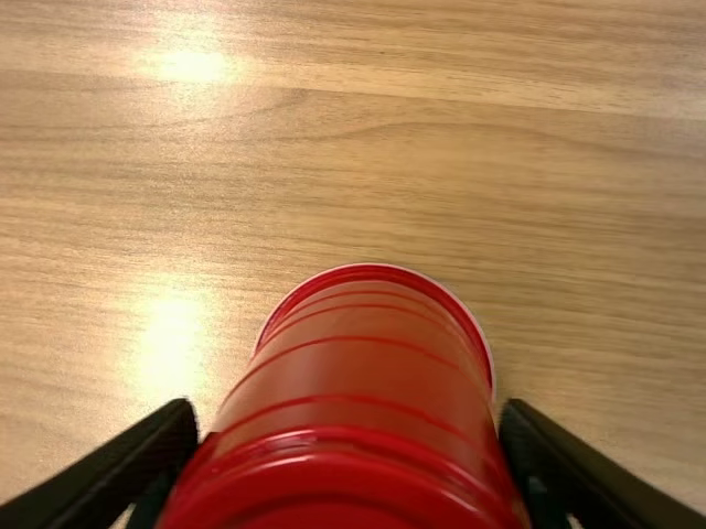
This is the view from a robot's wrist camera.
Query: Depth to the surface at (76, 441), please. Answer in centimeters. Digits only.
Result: 18.6
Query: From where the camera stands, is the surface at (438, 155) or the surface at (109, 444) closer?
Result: surface at (109, 444)
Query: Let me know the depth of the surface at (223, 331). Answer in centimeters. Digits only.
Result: 17.6
